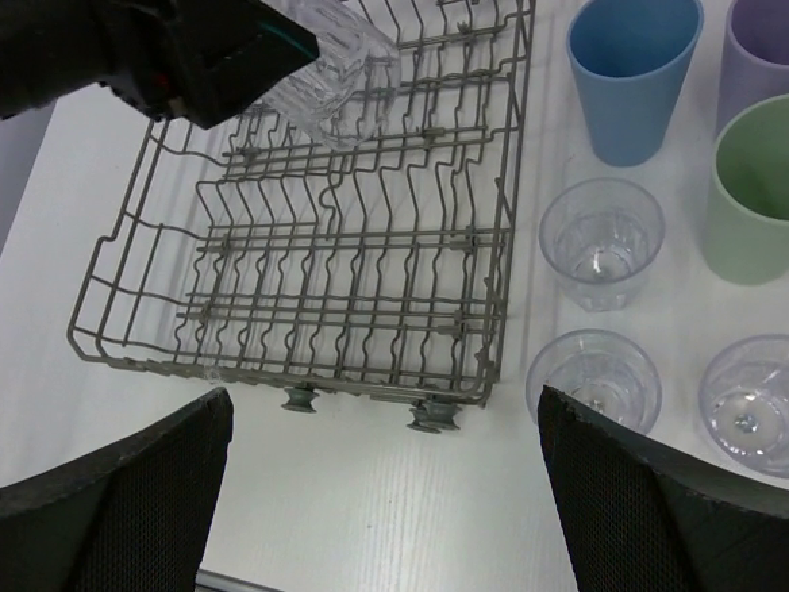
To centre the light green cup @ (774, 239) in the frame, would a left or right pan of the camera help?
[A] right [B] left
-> [A] right
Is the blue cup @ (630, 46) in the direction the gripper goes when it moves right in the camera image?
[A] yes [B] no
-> [A] yes
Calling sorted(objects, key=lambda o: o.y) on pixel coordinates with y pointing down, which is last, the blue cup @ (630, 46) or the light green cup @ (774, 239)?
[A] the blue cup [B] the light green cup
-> [B] the light green cup
